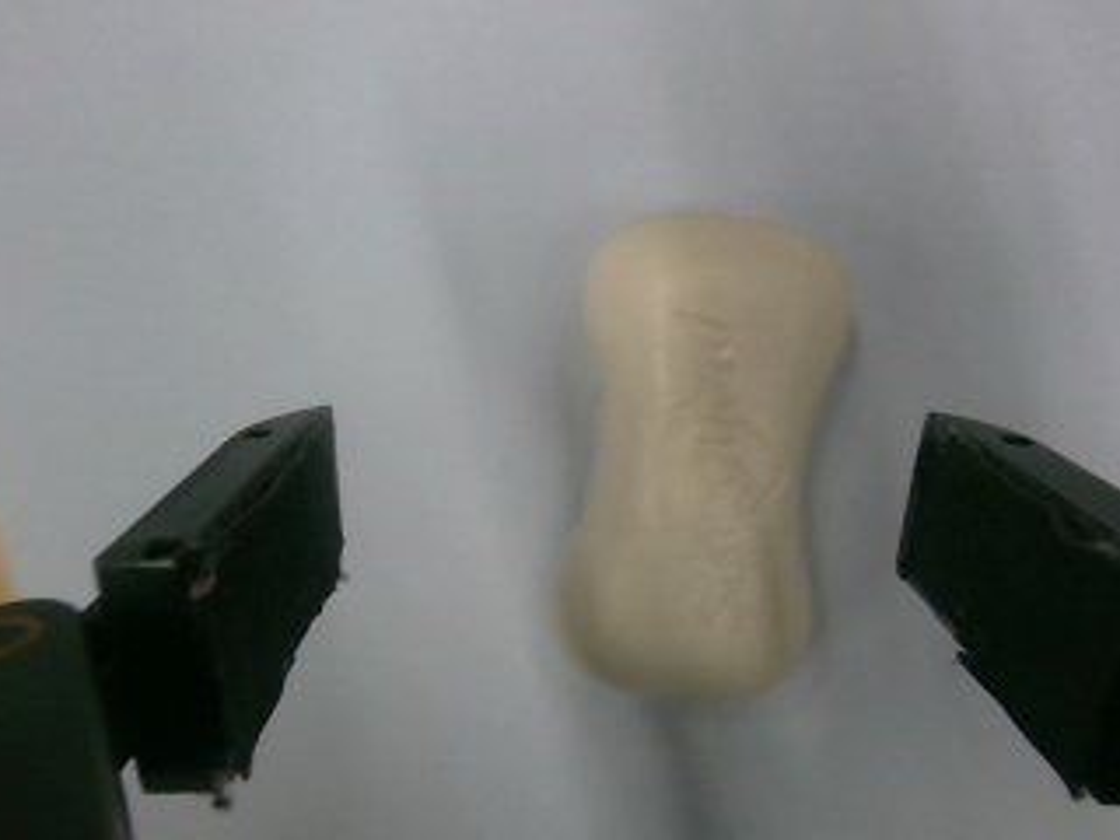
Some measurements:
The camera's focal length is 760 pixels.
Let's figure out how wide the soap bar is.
41 millimetres.
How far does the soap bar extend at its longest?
95 millimetres.
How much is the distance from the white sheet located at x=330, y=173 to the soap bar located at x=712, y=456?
103 millimetres.
